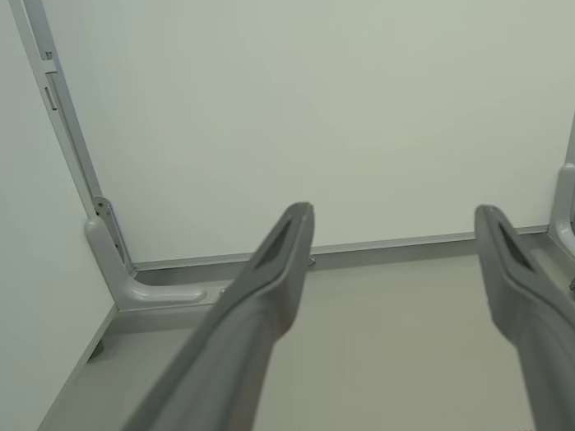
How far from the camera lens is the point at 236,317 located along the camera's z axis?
0.255 feet

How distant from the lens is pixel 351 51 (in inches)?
27.14

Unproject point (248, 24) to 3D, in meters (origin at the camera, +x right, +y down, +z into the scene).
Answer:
(-0.063, -0.316, 0.682)

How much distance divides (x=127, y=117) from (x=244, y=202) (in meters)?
0.25

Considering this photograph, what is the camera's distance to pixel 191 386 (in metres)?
0.07

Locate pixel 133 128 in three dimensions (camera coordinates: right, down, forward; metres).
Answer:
(-0.266, -0.155, 0.782)

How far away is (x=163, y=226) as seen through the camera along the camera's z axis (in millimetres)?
881

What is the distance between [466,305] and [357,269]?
260mm

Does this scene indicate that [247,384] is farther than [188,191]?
No

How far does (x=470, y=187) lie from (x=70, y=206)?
721 mm

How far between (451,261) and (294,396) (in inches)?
18.26

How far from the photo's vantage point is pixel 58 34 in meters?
0.71

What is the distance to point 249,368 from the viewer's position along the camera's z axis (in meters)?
0.07

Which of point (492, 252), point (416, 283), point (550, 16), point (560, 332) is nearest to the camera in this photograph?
point (560, 332)

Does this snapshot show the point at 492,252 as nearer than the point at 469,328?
Yes

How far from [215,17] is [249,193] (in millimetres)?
322

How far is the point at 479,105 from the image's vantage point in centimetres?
71.8

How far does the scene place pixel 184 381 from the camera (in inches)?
2.68

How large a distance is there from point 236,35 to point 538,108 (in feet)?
1.91

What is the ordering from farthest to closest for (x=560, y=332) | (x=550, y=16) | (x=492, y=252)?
(x=550, y=16) → (x=492, y=252) → (x=560, y=332)

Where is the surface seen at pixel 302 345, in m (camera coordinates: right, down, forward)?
(0.030, 0.238, 0.763)

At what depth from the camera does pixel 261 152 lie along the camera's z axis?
791 mm
